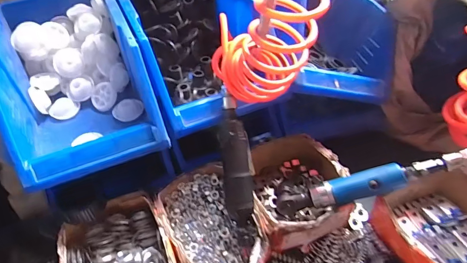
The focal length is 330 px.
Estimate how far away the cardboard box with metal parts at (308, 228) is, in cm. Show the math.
Edges: (281, 137), (306, 245)
Real size across the view ≈ 17.6 cm
Size in the image = √((306 − 281)² + (245 − 137)²) = 111 px
Depth = focal length × real size / size in the image = 330 × 17.6 / 111 = 52.3 cm
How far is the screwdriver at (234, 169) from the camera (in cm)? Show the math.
Edges: (229, 94), (244, 246)
Real size across the view ≈ 21.8 cm
Size in the image = √((244 − 229)² + (246 − 94)²) = 153 px
Depth = focal length × real size / size in the image = 330 × 21.8 / 153 = 47.0 cm
